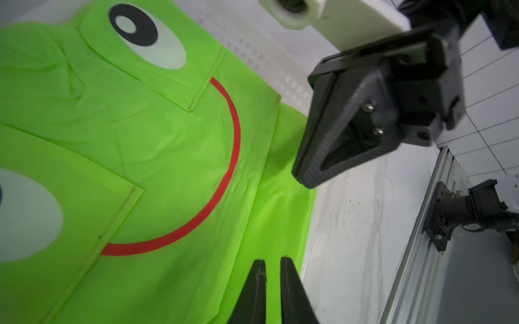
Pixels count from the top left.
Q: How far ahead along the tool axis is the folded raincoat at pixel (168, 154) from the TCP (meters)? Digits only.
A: 0.082
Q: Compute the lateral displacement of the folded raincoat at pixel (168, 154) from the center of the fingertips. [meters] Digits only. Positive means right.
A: -0.085
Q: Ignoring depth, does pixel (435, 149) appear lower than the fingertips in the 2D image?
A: no
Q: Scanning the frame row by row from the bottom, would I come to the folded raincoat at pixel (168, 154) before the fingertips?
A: no
